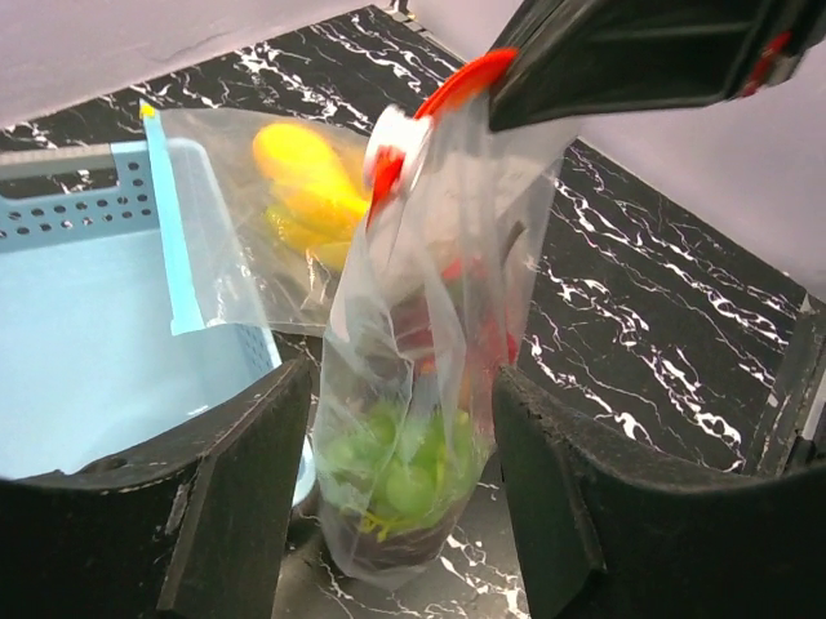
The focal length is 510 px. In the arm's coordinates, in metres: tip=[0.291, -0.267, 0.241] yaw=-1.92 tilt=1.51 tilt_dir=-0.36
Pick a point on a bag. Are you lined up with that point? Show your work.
Bag: at (429, 315)
Going straight down, the gripper lands at: (356, 463)
Offset right in the image ~ 0.010 m
Offset up in the image ~ 0.024 m
Image right, in the arm's axes = (cos(yaw), sin(yaw)) = (cos(-1.92), sin(-1.92)) = (-0.342, -0.940)
Image up, in the arm's axes = (-sin(yaw), cos(yaw)) = (0.940, -0.342)
Move = offset right * image right + offset up * image up = 0.010 * (-0.342, -0.940) + 0.024 * (0.940, -0.342) = (0.019, -0.018) m
New position = tip + move = (0.291, -0.267) + (0.019, -0.018) = (0.310, -0.285) m
Length of the move = sqrt(0.019**2 + (-0.018)**2) = 0.026 m
Lined up (within 0.02 m)? 0.026 >= 0.02, so no
